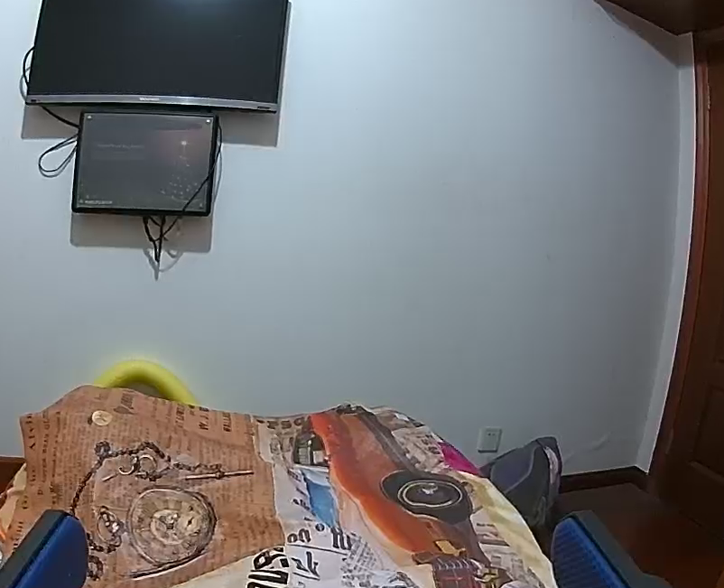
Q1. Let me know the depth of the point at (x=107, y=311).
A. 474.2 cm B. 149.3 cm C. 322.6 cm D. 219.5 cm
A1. B. 149.3 cm

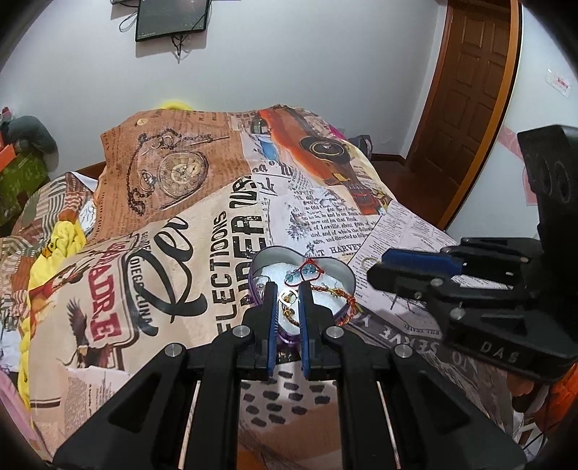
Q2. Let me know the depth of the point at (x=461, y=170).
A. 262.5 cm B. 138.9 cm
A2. B. 138.9 cm

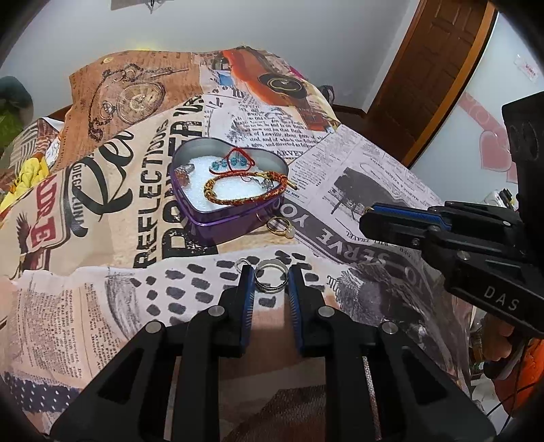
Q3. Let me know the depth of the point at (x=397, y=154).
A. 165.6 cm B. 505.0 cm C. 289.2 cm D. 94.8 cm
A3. A. 165.6 cm

